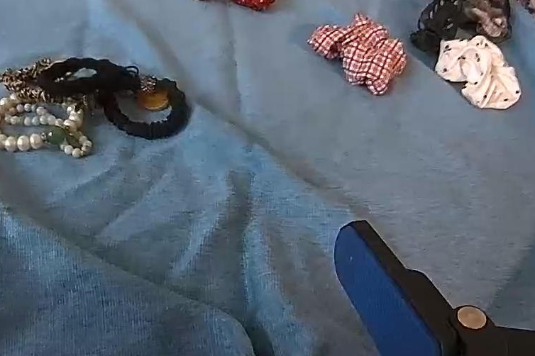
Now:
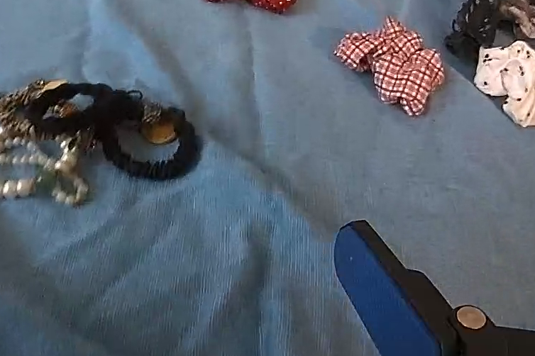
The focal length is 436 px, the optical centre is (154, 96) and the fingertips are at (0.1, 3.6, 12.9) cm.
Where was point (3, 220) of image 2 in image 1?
[18, 168]
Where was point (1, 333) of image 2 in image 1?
[18, 253]
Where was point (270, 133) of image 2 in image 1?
[250, 105]
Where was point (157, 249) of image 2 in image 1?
[153, 190]
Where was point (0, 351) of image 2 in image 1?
[16, 270]
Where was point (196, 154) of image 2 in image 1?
[186, 117]
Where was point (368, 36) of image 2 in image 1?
[338, 28]
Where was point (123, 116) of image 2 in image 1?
[122, 86]
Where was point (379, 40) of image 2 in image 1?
[347, 30]
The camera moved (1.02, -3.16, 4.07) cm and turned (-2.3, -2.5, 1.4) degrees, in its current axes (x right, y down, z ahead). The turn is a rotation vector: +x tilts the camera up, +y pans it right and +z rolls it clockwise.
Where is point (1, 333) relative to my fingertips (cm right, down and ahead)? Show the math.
In image 1: (18, 253)
Lens distortion: too large to triangulate
Estimated depth ≈ 16.2 cm
Right of the camera ≈ -6.7 cm
Down from the camera ≈ 10.4 cm
From the fingertips = (right, down, depth) - fingertips = (-6.7, 10.4, 16.2) - (0.1, 3.6, 12.9) = (-6.8, 6.8, 3.3) cm
Is that point where the fingertips would close? no
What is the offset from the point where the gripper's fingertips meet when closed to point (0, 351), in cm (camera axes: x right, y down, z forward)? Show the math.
In image 1: (16, 270)
Lens distortion: too large to triangulate
Estimated depth ≈ 15.6 cm
Right of the camera ≈ -6.7 cm
Down from the camera ≈ 11.0 cm
From the fingertips = (right, down, depth) - fingertips = (-6.7, 11.0, 15.6) - (0.1, 3.6, 12.9) = (-6.8, 7.4, 2.7) cm
Is that point where the fingertips would close? no
